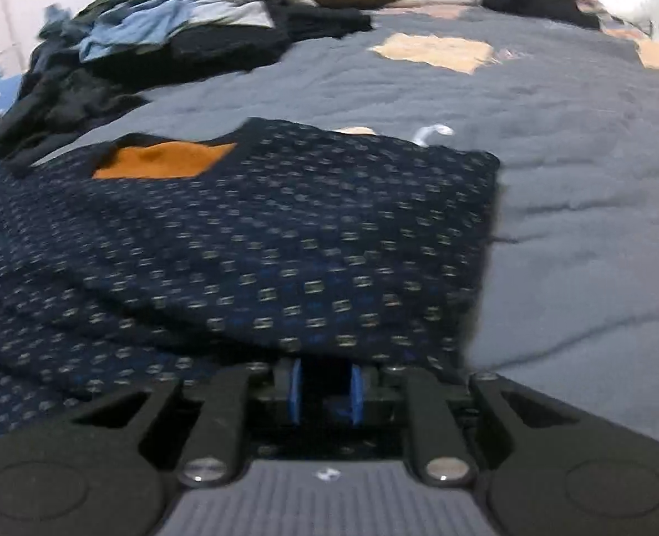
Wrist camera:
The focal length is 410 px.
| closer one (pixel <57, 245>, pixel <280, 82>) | pixel <57, 245> |
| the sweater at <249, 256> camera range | 17.9 cm |
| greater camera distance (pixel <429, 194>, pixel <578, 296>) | pixel <429, 194> |
